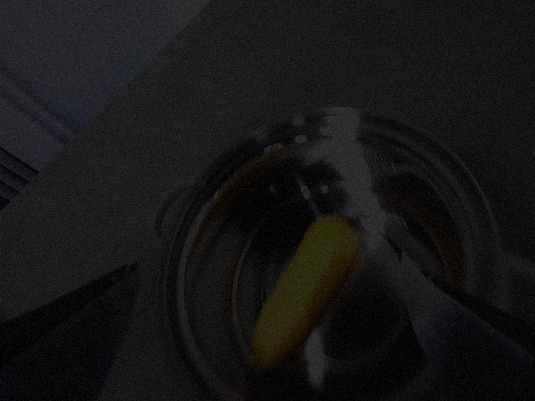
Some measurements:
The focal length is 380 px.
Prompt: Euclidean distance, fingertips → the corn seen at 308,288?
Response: 6.8 inches

